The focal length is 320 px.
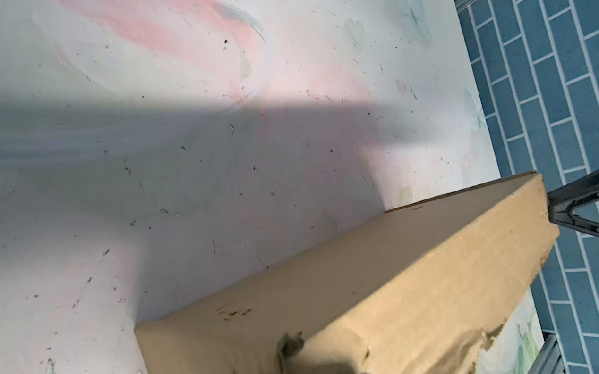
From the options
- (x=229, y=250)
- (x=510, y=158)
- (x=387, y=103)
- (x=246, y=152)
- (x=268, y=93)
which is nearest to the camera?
(x=229, y=250)

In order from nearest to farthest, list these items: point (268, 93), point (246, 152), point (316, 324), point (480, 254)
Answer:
point (316, 324) < point (480, 254) < point (246, 152) < point (268, 93)

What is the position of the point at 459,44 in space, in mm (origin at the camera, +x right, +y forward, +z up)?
(339, 678, 278)

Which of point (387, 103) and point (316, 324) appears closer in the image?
point (316, 324)

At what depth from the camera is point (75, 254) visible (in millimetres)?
192

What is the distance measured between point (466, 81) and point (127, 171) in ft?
2.173

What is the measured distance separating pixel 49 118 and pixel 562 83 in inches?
32.27

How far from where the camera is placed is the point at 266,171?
29.1 centimetres

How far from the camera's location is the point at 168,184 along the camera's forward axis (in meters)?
0.235

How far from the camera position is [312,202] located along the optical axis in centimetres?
31.7

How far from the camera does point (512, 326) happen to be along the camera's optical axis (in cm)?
54.5

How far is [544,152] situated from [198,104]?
72.0 cm

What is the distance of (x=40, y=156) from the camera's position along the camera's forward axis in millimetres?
194

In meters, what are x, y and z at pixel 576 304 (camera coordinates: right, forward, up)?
(0.581, 0.635, -0.231)

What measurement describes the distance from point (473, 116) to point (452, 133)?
0.125 m

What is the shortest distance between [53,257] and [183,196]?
8.4cm

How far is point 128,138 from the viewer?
0.742 feet

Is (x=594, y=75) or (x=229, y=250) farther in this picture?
(x=594, y=75)

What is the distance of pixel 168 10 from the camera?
0.270m

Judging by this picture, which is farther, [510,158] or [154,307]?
[510,158]

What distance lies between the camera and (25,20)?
0.208 m

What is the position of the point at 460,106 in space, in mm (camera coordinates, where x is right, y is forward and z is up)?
(308, 607, 141)

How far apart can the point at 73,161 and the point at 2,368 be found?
11.0 centimetres
